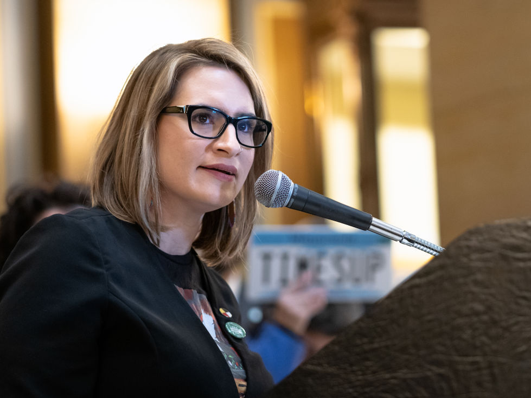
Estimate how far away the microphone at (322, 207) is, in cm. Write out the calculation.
Edge pixels: (261, 174), (436, 256)
True span across the view ≈ 24.8 cm
Apparent span = √((436 − 261)² + (256 − 174)²) = 193 px
Focal length ≈ 3040 px
Distance = focal length × true span / apparent span = 3040 × 24.8 / 193 = 390.6 cm
